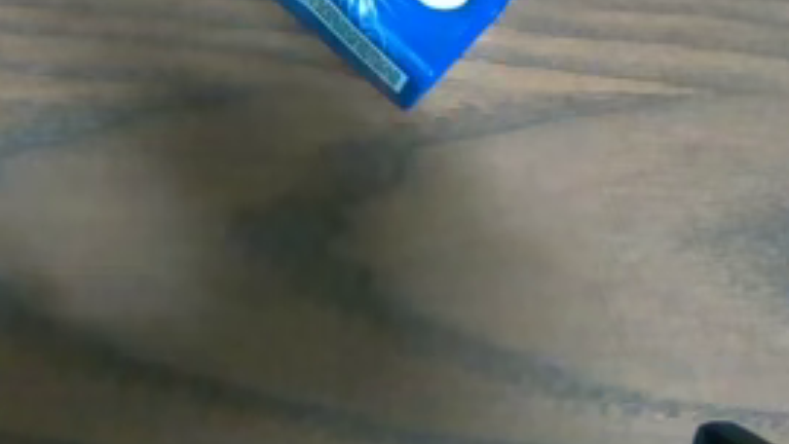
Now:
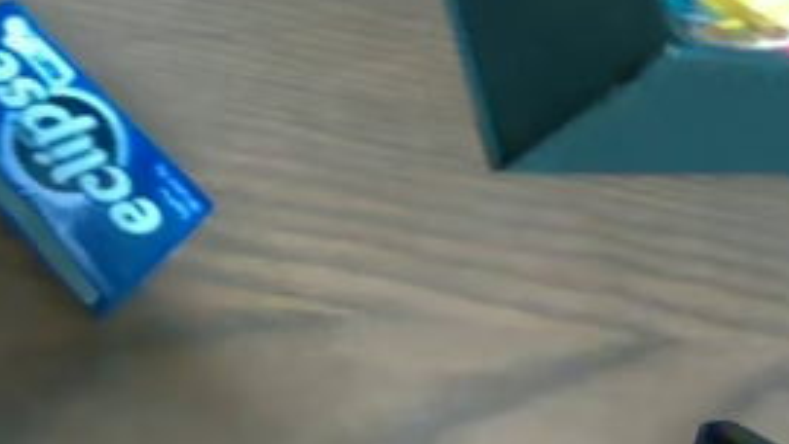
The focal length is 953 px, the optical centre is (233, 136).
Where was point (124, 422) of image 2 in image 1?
[446, 217]
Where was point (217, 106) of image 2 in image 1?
out of view
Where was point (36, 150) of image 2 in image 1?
out of view
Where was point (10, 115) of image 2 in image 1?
out of view
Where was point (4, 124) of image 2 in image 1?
out of view
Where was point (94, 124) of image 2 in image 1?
out of view
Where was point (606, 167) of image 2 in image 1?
out of view
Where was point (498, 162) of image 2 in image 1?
out of view
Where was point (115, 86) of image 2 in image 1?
out of view
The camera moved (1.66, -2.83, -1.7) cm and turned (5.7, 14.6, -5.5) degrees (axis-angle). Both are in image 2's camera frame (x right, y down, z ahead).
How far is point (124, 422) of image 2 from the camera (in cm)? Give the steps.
In image 1: (446, 217)
Lens distortion: small
With the camera's turn undone = (446, 217) rotated by (-5.7, -14.6, 5.5) degrees = (188, 319)
Shift in y = 319 − 422 = -103 px
Pixels from centre = 319 − 136 = 183 px
Depth = (focal length × move down − pixels from centre × move ahead) ÷ shift = (953 × (-2.83) − 183 × (-1.7)) ÷ (-103) = (-2696.99 − (-311.1)) ÷ (-103) = -2385.89 ÷ (-103) = 23.2 cm
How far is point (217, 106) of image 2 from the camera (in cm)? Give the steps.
In image 1: out of view, so can't triangulate
Estimated depth ≈ 27.7 cm
